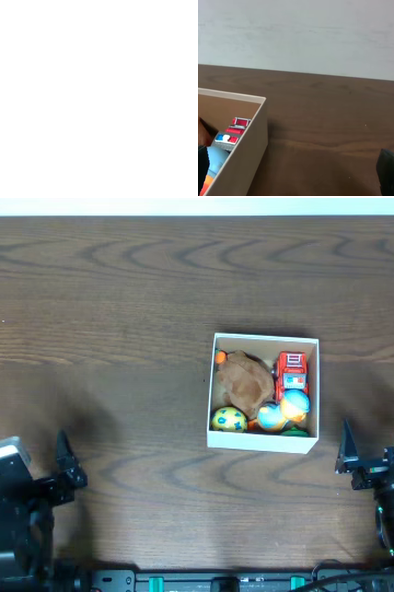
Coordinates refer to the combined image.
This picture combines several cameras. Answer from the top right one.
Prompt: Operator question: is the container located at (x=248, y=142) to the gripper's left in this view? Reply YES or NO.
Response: YES

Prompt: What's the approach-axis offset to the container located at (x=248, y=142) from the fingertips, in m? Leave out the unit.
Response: 0.104

